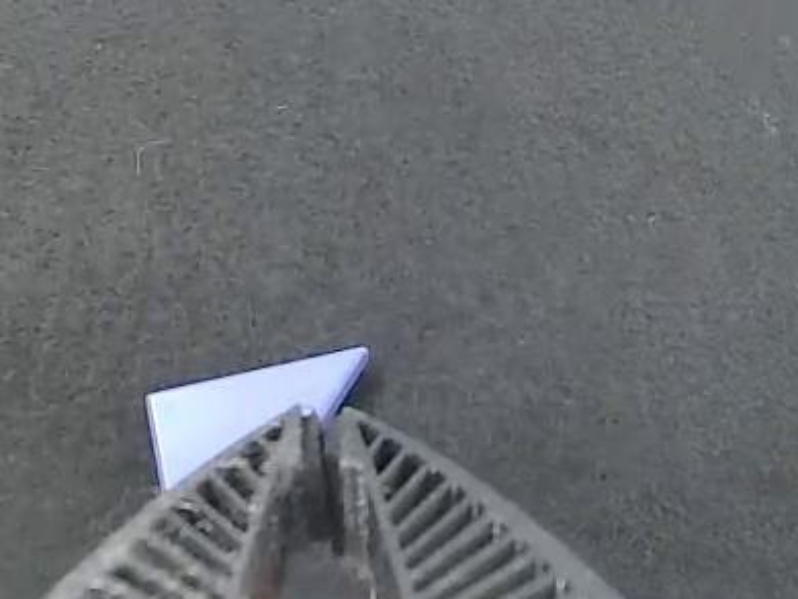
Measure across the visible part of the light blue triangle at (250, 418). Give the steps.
Real size ≈ 4.1 cm
Opposite edges: (152, 443), (346, 394)
Apparent size = sqrt((346 - 152)^2 + (443 - 394)^2) = 200 px
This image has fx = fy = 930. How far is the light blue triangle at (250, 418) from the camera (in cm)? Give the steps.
Depth = focal length * real size / apparent size = 930 * 4.1 / 200 = 19.1 cm
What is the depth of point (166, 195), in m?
0.222
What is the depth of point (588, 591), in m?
0.094
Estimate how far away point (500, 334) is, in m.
0.212
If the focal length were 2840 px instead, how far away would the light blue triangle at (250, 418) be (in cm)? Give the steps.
Depth = focal length * real size / apparent size = 2840 * 4.1 / 200 = 58.2 cm
